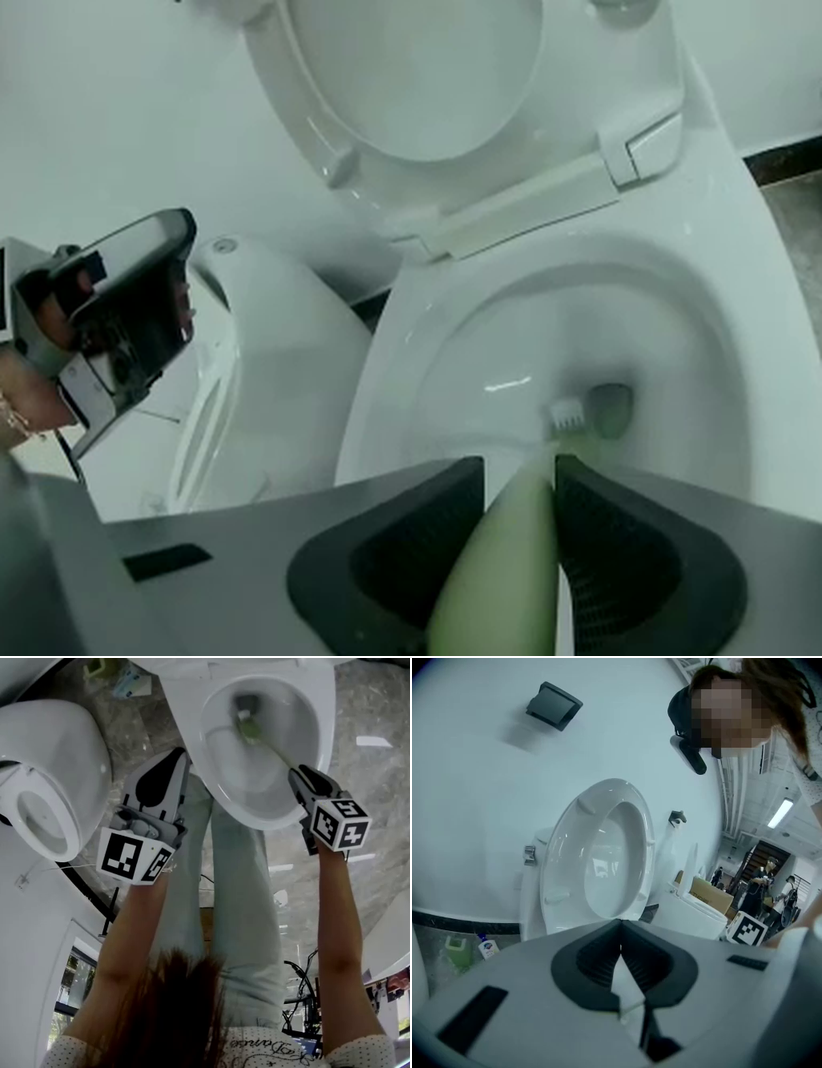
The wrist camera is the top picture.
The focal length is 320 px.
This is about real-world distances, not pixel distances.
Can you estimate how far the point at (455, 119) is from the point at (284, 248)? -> 907 mm
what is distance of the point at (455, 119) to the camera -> 264 mm
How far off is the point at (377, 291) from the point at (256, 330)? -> 522 mm
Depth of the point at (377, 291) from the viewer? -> 1122 mm
